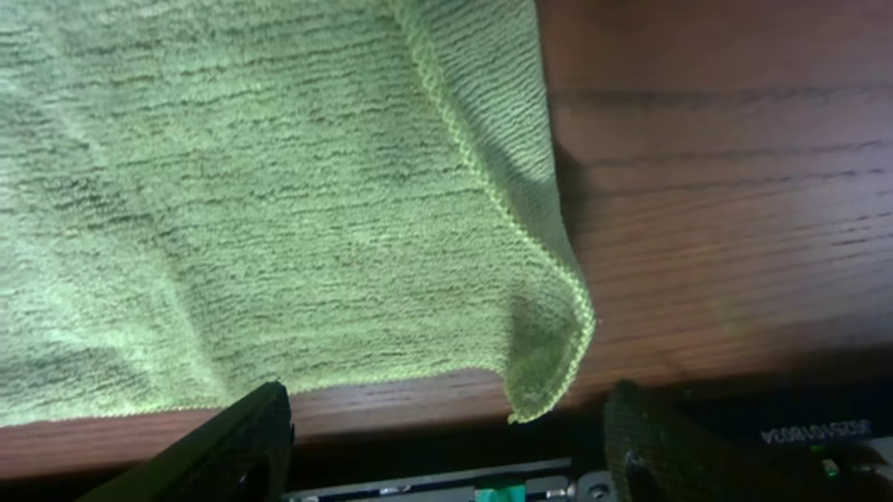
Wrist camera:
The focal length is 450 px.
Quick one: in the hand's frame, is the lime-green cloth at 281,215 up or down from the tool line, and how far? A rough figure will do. Up: 0.02 m
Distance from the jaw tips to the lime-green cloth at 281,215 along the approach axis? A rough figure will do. 0.06 m
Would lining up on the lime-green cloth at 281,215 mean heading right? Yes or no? No
